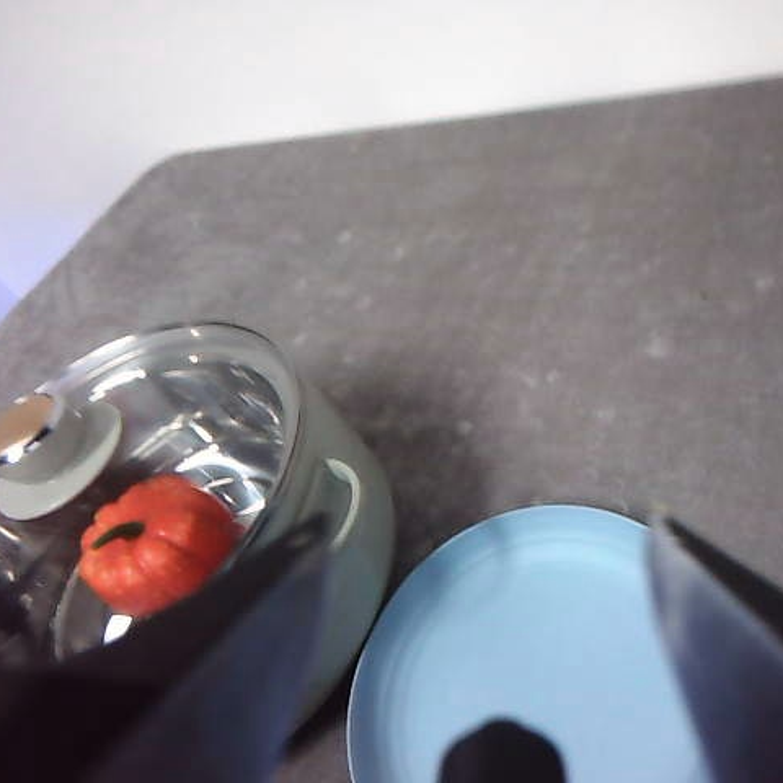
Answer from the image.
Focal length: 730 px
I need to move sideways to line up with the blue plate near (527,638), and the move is 2.0 cm to the right.
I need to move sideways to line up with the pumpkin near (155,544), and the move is 17.6 cm to the left.
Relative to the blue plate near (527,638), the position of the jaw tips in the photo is higher.
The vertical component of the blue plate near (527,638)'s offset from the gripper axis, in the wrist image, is 19.7 cm down.
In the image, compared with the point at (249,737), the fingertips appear higher.
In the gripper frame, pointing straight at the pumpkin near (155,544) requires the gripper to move down.
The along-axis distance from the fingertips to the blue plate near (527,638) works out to 20.7 cm.
